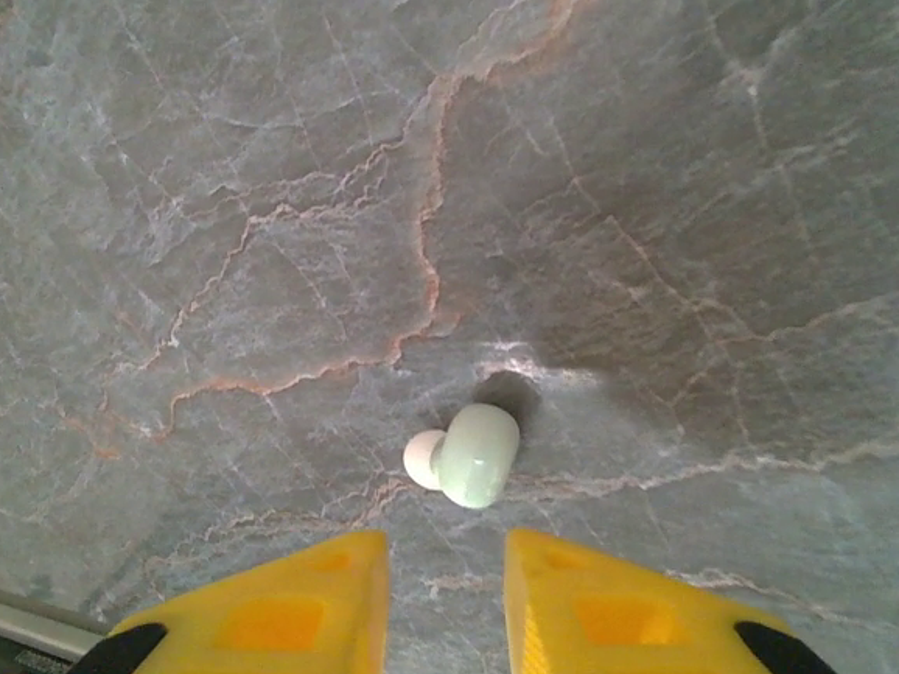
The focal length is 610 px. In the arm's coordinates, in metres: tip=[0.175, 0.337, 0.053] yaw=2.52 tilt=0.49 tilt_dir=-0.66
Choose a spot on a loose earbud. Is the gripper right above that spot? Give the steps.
Loose earbud: at (470, 455)
Going straight down, the gripper lands at: (516, 455)
Error right in the image ≈ -0.007 m
Error up in the image ≈ 0.000 m
Image right, in the arm's axes = (cos(yaw), sin(yaw)) = (cos(2.52), sin(2.52)) = (-0.813, 0.582)
Image up, in the arm's axes = (-sin(yaw), cos(yaw)) = (-0.582, -0.813)
Move = error right · image right + error up · image up = -0.007 · (-0.813, 0.582) + 0.000 · (-0.582, -0.813) = (0.006, -0.004) m
Goal = tip + move = (0.175, 0.337) + (0.006, -0.004) = (0.181, 0.333) m
Length of the move = √(0.006² + (-0.004)²) = 0.007 m
Lined up (within 0.02 m)? 0.007 < 0.02, so yes
